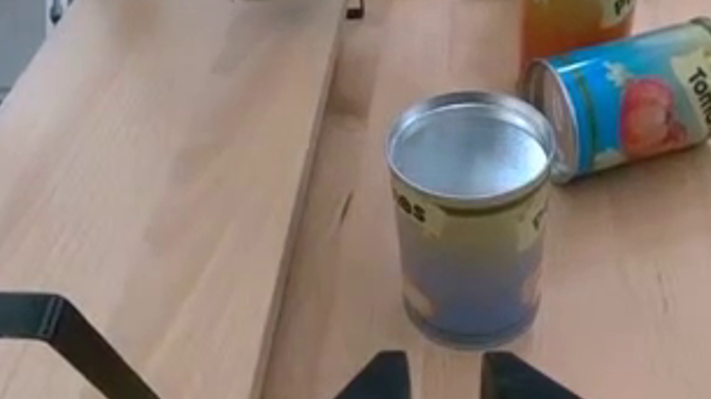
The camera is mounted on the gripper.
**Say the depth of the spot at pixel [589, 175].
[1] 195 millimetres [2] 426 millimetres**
[2]

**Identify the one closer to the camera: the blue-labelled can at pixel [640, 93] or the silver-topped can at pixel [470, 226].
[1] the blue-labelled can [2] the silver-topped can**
[2]

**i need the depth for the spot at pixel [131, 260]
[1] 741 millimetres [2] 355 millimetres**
[2]

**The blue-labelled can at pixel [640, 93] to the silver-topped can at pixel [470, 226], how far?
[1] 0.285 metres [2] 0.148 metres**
[2]

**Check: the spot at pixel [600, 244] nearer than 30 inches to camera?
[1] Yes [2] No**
[1]

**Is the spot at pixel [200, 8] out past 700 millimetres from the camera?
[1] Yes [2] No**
[2]

